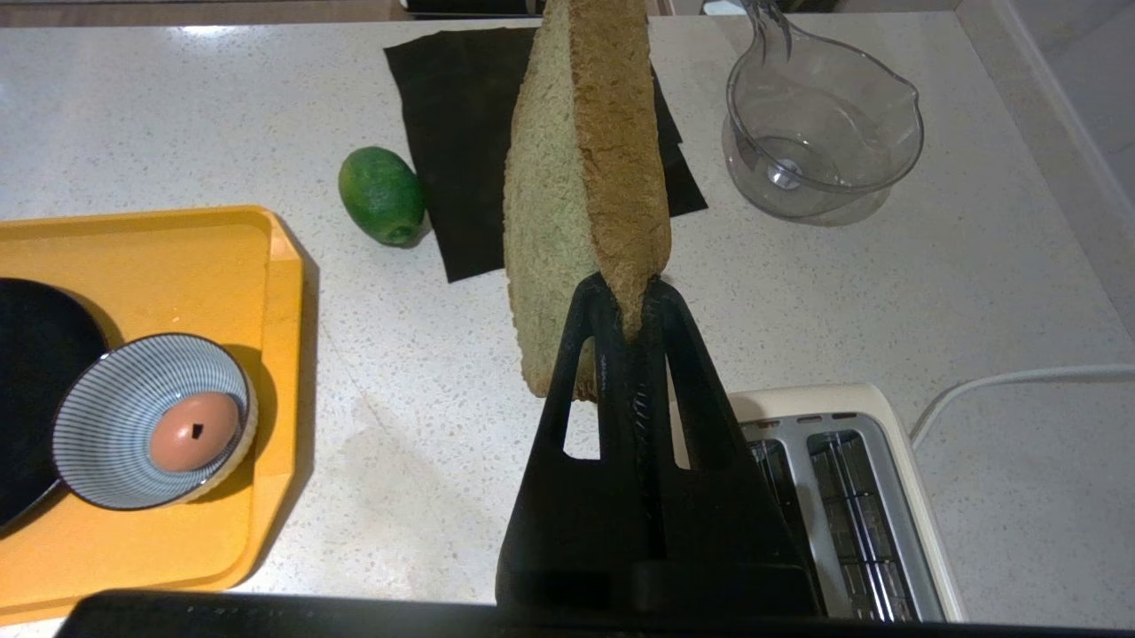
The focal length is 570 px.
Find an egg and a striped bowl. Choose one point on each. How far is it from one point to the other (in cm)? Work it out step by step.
Egg: at (195, 431), depth ≈ 38.3 cm
Striped bowl: at (167, 366), depth ≈ 40.2 cm
Gap in the image plane ≈ 5.4 cm
Depth gap = 40.2 - 38.3 = 1.9 cm
Straight-line distance = sqrt(gap in the image plane^2 + depth gap^2) = sqrt(5.4^2 + 1.9^2) = 5.7 cm
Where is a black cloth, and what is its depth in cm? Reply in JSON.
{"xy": [458, 67], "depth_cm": 60.3}
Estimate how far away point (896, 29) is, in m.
0.690
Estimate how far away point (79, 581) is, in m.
0.382
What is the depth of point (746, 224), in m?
0.545
